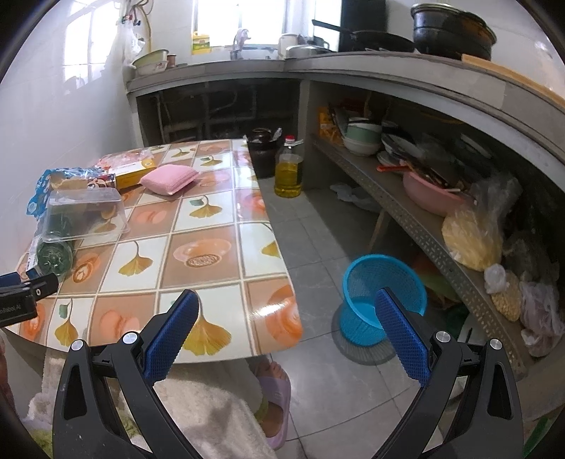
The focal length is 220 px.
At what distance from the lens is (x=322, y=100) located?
96.8 centimetres

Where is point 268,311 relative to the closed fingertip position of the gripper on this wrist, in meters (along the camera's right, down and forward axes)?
(-0.021, 0.039, 0.069)

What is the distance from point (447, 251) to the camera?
0.431 metres

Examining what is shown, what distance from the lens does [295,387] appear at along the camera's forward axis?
0.517 meters

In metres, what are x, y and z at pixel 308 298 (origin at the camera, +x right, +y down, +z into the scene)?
(0.071, 0.237, 0.759)

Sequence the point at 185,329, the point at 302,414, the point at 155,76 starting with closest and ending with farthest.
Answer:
the point at 185,329 → the point at 302,414 → the point at 155,76

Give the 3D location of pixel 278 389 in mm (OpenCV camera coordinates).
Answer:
(-27, 411, 459)

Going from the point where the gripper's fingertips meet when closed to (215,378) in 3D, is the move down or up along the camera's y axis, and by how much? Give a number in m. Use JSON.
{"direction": "down", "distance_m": 0.135}

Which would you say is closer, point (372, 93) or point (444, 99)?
point (444, 99)

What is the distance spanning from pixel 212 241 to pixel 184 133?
1.606 meters

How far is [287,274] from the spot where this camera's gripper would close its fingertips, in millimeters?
104

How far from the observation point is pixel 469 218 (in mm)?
404

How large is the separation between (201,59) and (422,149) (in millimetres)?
1655

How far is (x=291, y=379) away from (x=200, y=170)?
0.614 m

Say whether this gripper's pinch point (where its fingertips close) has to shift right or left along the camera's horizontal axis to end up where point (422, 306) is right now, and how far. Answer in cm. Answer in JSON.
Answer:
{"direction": "right", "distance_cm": 36.3}

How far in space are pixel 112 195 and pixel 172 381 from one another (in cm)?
28.7

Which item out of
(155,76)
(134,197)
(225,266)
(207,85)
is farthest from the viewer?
(207,85)

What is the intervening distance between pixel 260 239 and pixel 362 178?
0.597 meters

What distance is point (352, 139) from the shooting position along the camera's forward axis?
0.830 metres

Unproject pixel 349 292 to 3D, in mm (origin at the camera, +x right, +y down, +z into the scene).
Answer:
(203, 202, 687)

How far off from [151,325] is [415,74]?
549mm

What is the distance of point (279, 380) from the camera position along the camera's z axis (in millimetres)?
490

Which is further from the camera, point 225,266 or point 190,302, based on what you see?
point 225,266

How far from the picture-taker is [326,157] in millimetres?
1201

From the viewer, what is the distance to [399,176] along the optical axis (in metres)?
0.722

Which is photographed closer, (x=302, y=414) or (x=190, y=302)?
(x=190, y=302)

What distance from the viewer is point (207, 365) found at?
0.668 feet
